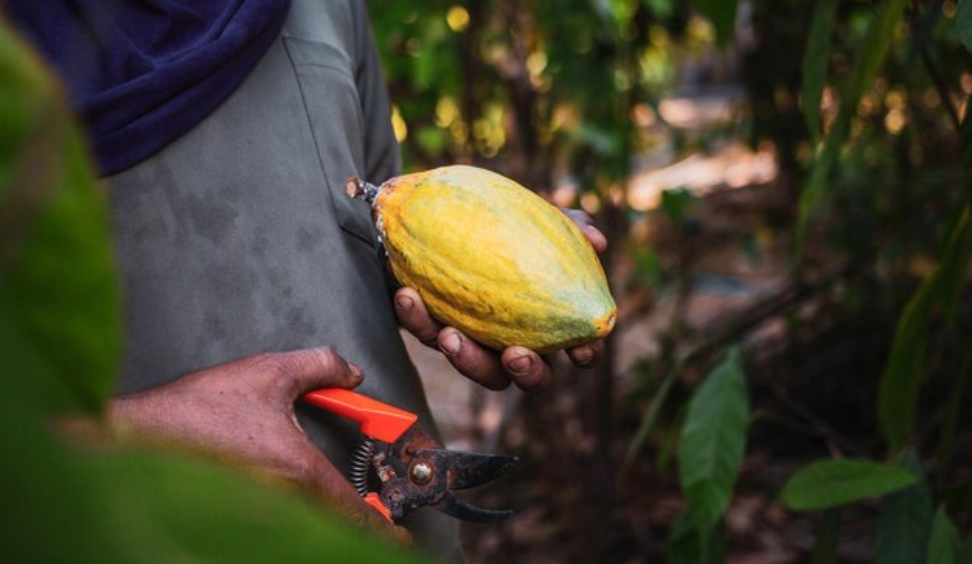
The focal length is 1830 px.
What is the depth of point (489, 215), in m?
1.11
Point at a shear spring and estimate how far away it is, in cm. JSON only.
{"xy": [361, 466], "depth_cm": 116.5}
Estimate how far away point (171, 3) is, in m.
1.17
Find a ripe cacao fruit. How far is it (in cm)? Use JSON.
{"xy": [491, 257], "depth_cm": 110.6}
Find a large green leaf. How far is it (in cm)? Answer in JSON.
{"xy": [715, 440], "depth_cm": 149.1}
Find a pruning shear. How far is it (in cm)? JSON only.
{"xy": [409, 460], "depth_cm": 116.0}
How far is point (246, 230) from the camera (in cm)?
118.5
